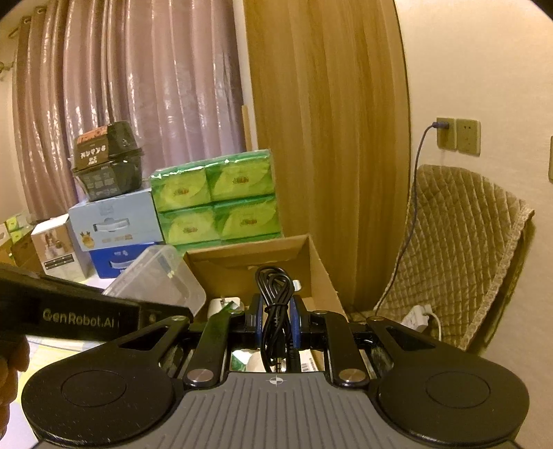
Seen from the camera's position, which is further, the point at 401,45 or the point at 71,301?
the point at 401,45

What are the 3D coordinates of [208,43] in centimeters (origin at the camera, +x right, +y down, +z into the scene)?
(-39.6, -115.9, 117.2)

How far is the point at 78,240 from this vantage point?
1.826 feet

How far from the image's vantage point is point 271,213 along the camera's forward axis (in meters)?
0.538

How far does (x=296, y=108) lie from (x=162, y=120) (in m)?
1.072

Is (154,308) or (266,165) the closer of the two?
(154,308)

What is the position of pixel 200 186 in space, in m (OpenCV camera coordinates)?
(-0.155, -0.110, 0.515)

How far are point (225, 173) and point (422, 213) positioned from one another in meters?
0.567

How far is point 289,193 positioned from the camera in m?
0.774

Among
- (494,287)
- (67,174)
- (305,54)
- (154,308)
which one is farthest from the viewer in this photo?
(67,174)

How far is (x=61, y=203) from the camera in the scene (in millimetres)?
1405

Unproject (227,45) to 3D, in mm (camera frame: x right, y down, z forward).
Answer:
(-278, -1138, 1183)

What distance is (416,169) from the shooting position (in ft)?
2.238

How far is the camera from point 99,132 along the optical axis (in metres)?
0.464

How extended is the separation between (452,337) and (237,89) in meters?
1.527

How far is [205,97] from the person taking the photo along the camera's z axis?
1313mm

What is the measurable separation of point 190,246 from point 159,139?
3.890 ft

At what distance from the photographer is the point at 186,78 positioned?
4.136 feet

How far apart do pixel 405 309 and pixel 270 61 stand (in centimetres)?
85.3

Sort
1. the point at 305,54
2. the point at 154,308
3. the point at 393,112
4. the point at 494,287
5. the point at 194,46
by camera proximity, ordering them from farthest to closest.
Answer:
the point at 194,46, the point at 393,112, the point at 305,54, the point at 494,287, the point at 154,308

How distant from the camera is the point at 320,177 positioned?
0.763m

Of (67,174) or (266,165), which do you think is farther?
(67,174)

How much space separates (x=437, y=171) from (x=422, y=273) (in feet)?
0.988
